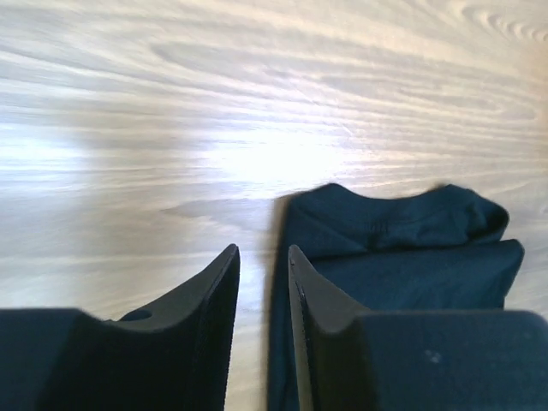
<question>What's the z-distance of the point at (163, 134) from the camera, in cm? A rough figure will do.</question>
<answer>19 centimetres.</answer>
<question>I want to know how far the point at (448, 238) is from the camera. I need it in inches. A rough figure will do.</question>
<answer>12 inches.</answer>
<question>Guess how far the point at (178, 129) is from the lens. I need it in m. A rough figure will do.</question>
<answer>0.20 metres.</answer>
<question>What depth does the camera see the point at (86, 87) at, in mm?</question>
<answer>173 millimetres.</answer>
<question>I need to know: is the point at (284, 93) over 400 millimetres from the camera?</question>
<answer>No.</answer>
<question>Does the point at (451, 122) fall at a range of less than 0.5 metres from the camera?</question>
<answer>Yes.</answer>
